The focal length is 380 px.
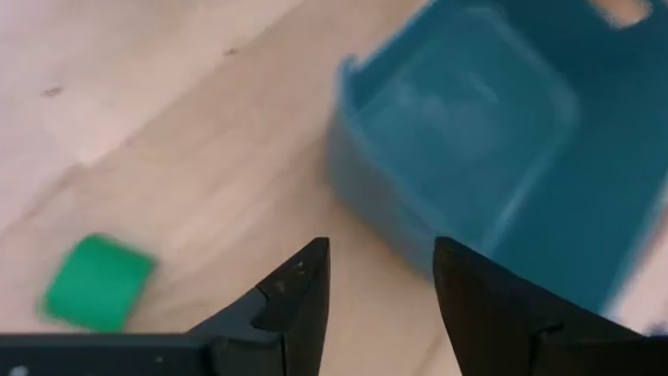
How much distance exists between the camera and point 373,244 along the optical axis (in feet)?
0.683

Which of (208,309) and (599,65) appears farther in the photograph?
(599,65)

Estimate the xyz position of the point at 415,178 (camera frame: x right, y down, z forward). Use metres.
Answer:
(0.048, -0.006, 0.221)

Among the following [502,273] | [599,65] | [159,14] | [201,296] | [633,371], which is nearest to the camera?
[633,371]

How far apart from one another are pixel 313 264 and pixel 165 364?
1.99 inches

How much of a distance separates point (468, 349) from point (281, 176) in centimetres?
13.6

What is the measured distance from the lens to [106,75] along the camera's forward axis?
0.179 m

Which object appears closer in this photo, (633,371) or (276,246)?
(633,371)

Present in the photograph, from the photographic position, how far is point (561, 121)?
0.267 m

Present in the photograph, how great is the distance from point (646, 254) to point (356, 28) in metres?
0.251

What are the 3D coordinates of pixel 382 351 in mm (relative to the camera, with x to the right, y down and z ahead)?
(25, 85, 196)

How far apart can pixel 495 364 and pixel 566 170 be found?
220mm

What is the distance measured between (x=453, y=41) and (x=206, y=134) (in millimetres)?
173

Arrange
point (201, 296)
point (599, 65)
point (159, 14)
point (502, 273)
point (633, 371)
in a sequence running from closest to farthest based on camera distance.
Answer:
point (633, 371)
point (502, 273)
point (201, 296)
point (159, 14)
point (599, 65)

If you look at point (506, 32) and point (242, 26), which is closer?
point (242, 26)

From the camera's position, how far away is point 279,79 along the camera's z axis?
20.8 centimetres

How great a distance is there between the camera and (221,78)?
197 mm

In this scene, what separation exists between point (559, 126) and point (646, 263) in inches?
4.36

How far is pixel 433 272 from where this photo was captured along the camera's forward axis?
105mm

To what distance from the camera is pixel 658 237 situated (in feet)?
0.875

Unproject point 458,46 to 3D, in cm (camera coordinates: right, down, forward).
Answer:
(8.4, -9.5, 25.5)

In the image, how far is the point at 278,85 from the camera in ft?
0.680

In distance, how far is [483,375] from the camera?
7.5cm
